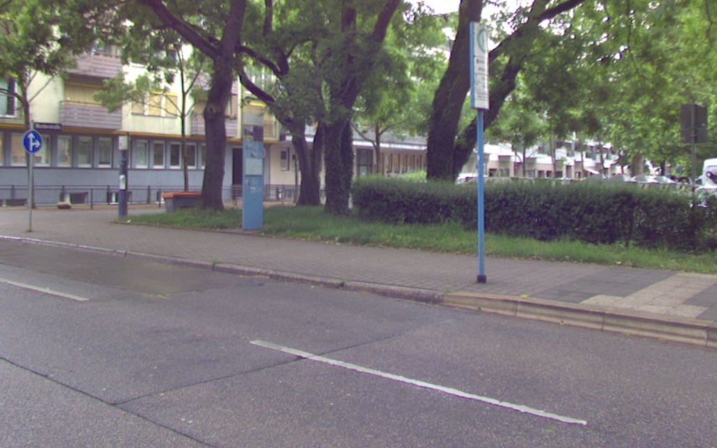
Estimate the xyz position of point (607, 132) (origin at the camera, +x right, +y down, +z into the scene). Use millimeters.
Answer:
(7791, -2818, 21986)

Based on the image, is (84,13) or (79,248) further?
(84,13)

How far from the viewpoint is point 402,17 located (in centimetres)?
2344

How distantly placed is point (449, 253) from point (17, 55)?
1821 cm

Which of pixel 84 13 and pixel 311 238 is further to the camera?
pixel 84 13

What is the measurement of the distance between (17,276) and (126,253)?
308 centimetres

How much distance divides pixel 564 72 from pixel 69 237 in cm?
1397

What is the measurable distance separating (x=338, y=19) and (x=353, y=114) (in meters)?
4.72

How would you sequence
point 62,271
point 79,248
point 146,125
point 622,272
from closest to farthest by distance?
1. point 622,272
2. point 62,271
3. point 79,248
4. point 146,125

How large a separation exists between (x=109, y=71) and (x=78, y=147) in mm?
4625

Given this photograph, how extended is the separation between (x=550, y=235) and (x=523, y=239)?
1287 mm

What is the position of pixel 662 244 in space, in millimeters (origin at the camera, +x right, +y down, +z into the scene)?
(5713, 344, 13482)

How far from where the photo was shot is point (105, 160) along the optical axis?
132 feet

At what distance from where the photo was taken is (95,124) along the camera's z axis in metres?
37.5

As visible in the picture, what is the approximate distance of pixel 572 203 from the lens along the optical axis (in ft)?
46.7

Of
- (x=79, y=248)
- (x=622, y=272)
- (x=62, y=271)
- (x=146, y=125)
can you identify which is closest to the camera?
(x=622, y=272)

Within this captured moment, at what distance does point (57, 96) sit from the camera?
119 feet

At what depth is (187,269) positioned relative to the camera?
11.9 metres

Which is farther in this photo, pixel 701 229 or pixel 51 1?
pixel 51 1

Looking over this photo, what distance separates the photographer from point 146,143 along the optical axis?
139 feet

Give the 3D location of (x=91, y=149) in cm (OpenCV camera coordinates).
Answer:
(-1555, -418, 3939)

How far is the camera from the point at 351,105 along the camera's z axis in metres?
19.4

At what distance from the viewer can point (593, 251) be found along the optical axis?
11.7 meters
